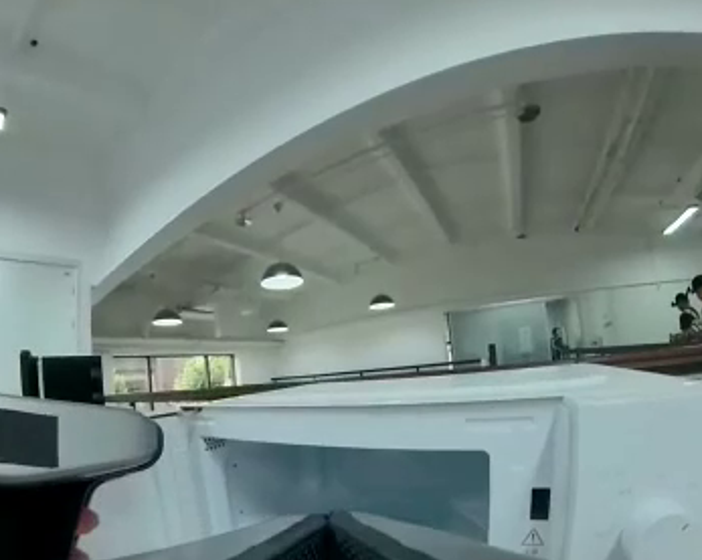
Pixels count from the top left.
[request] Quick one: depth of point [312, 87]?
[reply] 156.2 centimetres
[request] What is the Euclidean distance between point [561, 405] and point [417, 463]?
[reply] 31.4 centimetres
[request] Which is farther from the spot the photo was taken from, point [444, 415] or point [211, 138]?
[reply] point [211, 138]
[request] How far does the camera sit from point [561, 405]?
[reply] 14.8 centimetres
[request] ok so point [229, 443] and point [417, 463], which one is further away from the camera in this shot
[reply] point [417, 463]
